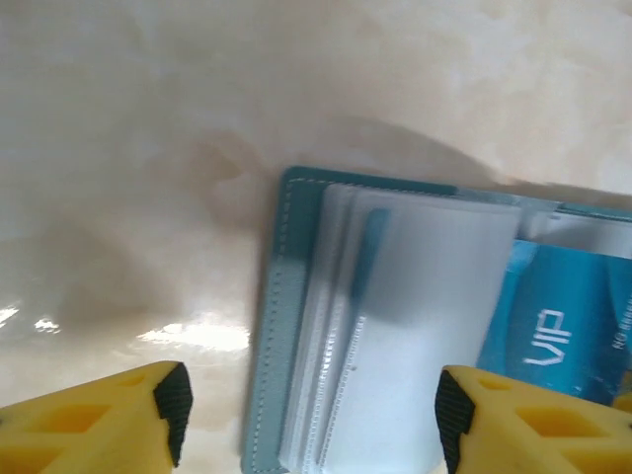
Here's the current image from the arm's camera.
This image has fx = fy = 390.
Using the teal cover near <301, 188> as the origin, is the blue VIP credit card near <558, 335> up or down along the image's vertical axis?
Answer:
down
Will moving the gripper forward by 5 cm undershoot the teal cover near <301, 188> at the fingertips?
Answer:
no
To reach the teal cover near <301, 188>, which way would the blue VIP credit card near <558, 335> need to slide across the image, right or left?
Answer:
left
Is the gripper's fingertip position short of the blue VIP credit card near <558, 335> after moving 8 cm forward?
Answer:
no
